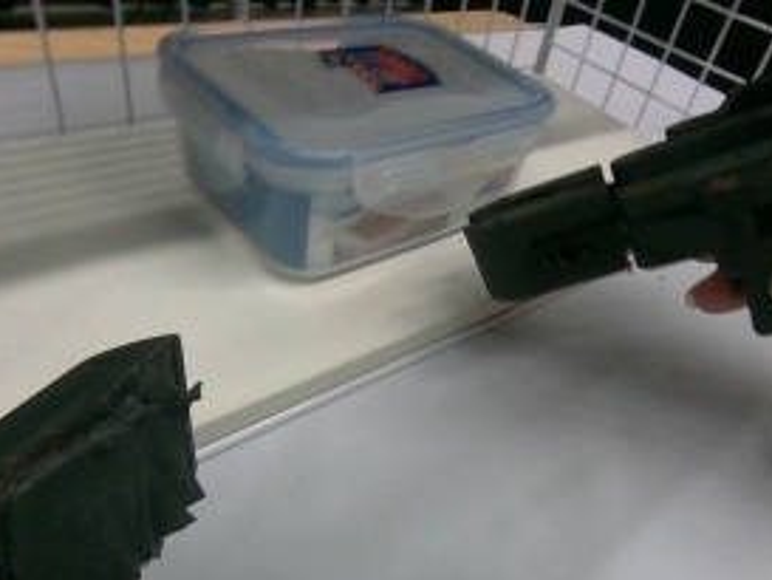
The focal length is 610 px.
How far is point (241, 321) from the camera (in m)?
0.19
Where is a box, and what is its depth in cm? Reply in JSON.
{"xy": [363, 125], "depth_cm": 18.3}
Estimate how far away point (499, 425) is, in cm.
19.5
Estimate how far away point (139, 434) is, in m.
0.07
